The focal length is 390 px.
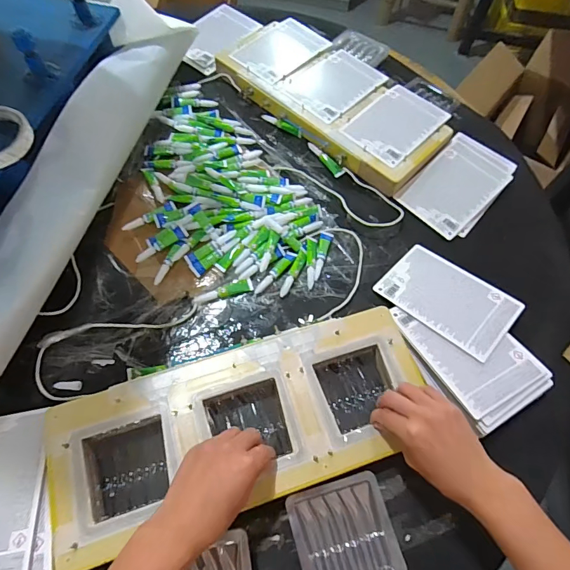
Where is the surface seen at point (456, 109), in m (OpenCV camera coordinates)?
(0.323, -0.332, 0.746)

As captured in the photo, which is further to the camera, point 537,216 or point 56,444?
point 537,216

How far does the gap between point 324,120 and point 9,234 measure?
1.607ft

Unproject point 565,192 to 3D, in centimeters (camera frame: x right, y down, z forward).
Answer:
(58.9, -19.5, 82.7)

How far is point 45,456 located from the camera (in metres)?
0.427

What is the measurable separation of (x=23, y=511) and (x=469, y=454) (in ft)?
1.479

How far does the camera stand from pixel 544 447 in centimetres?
49.2

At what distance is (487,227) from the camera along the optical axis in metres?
0.617

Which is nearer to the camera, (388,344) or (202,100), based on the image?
(388,344)

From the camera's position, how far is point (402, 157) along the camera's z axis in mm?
631

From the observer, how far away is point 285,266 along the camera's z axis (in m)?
0.567

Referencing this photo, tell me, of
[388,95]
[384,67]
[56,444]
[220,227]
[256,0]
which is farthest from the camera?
[256,0]

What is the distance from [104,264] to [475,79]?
1.329 metres

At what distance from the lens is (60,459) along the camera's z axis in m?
0.423

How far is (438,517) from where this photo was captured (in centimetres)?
44.6

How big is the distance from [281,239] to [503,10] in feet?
7.515

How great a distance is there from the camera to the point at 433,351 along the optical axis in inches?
19.85

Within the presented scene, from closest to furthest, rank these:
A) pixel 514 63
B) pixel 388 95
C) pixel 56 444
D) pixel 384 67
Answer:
1. pixel 56 444
2. pixel 388 95
3. pixel 384 67
4. pixel 514 63

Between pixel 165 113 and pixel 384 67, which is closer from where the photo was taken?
pixel 165 113

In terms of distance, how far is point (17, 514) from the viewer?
40.3 centimetres

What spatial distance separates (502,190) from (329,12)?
2.063 metres

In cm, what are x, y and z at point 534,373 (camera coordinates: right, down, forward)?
(30.7, 10.9, 48.6)

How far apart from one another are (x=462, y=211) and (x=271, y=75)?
0.409 metres
